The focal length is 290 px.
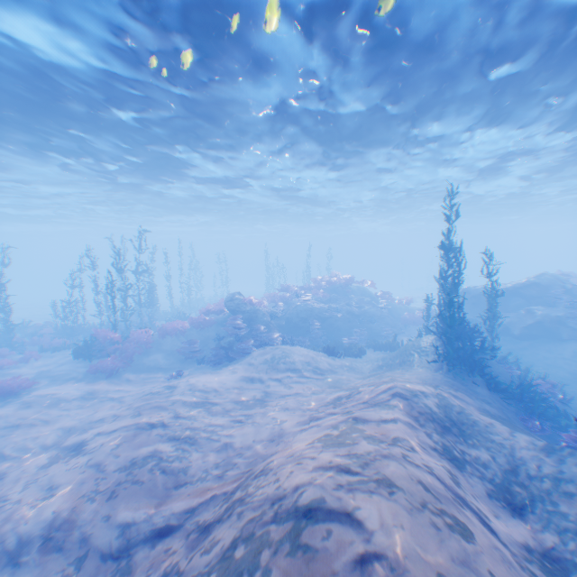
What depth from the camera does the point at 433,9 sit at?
26.1 feet

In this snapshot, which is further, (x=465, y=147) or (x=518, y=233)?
(x=518, y=233)

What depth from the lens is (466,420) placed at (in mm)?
6926

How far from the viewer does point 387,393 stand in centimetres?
722

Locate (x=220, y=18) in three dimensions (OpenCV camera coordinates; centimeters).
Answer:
(-192, -763, 815)

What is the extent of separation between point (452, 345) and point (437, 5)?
10.9 m

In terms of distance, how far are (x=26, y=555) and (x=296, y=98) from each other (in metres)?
15.3

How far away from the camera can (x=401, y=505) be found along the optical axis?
3170mm

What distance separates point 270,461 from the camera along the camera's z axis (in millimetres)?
5117

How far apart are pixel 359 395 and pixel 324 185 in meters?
21.9

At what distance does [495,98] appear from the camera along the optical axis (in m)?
12.4

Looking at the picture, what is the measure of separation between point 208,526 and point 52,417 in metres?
10.0

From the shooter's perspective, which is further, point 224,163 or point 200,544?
point 224,163

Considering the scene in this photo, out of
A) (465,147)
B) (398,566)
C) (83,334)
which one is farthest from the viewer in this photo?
(83,334)

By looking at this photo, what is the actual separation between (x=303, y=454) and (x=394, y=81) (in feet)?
42.9

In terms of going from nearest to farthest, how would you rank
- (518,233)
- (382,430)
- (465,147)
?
1. (382,430)
2. (465,147)
3. (518,233)

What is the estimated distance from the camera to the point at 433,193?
98.7 ft

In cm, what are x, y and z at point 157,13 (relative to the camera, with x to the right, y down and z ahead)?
(-363, -759, 797)

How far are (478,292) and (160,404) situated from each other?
70.5 feet

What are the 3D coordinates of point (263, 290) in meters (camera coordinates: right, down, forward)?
(-5.06, 0.46, 58.88)

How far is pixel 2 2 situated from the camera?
7.55 m

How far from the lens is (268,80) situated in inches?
432

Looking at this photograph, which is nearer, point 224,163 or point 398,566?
point 398,566
